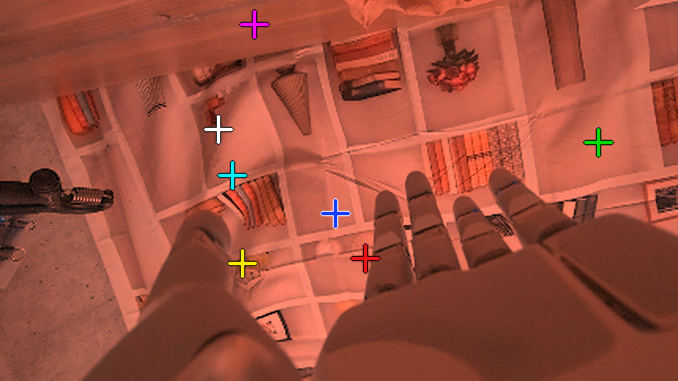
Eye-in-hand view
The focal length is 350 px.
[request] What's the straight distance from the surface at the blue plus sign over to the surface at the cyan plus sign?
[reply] 24.9 cm
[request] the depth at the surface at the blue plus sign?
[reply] 75.9 cm
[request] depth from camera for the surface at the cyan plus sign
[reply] 82.2 cm
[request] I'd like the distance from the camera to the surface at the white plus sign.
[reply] 80.3 cm
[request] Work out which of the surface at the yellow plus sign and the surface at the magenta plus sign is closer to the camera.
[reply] The surface at the magenta plus sign
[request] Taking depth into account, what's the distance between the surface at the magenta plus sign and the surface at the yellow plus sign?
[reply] 49.8 cm
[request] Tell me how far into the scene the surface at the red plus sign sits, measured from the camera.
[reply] 75.3 cm
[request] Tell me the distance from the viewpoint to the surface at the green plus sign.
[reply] 57.9 cm
